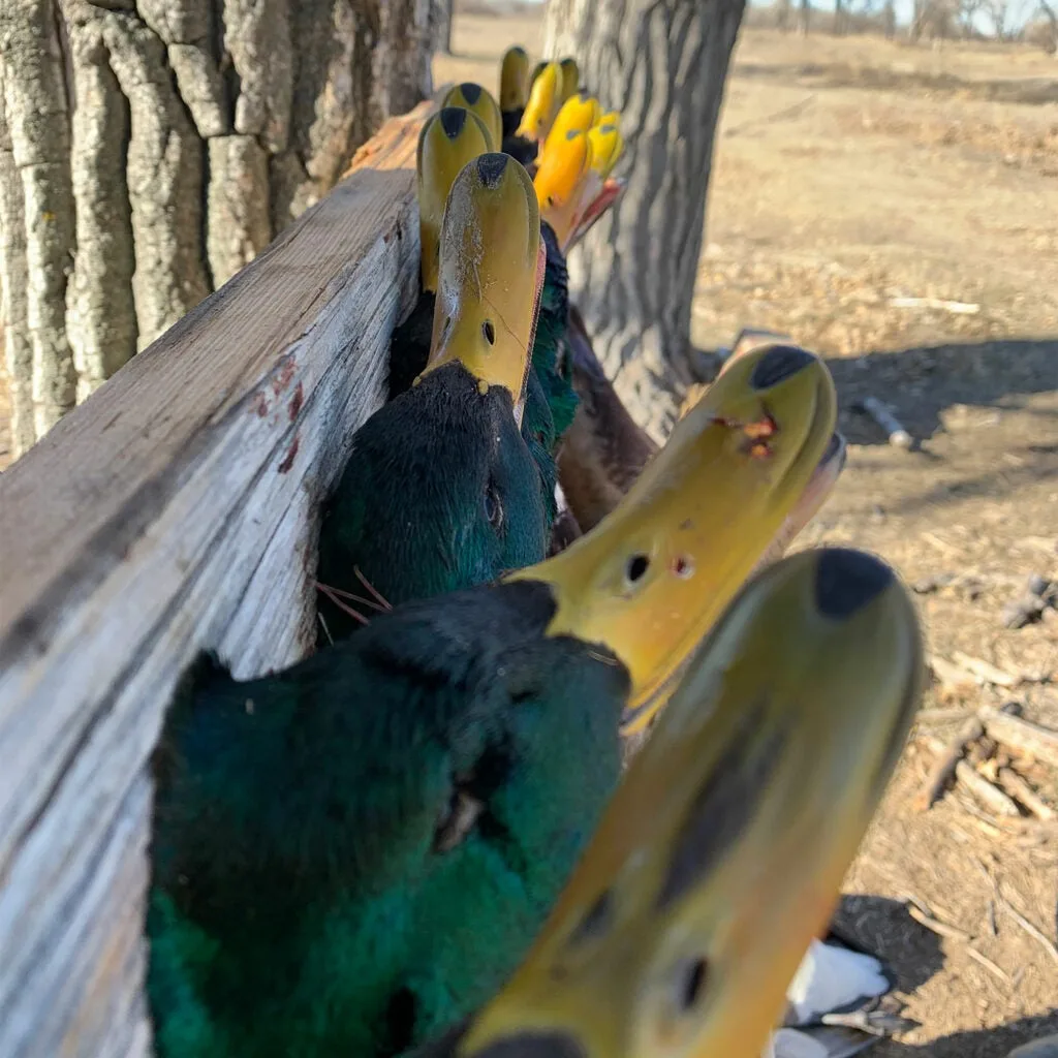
- Looking at this photo, what's the depth of the mallard duck @ (449, 421)?
- 15.3 in.
